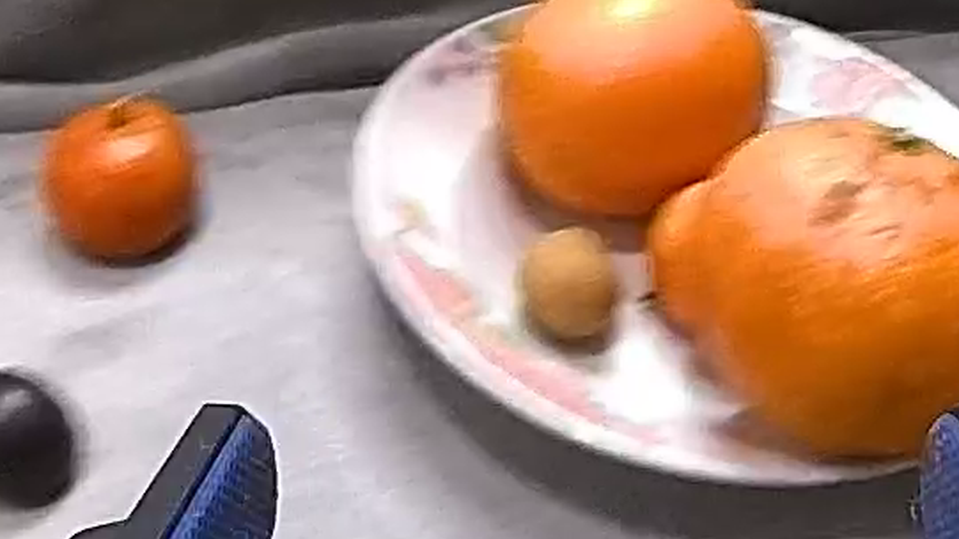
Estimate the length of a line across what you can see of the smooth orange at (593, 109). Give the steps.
Physical size ≈ 7.4 cm
Edge pixels: (510, 171), (743, 1)
Size in the image = √((743 − 510)² + (171 − 1)²) = 288 px
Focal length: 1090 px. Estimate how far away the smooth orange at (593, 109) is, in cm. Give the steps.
Distance = focal length × physical size / size in the image = 1090 × 7.4 / 288 = 28.0 cm
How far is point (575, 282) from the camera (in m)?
0.25
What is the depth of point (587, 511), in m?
0.22
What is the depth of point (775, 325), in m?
0.19
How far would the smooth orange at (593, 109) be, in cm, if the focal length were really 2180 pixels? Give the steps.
Distance = focal length × physical size / size in the image = 2180 × 7.4 / 288 = 56.0 cm
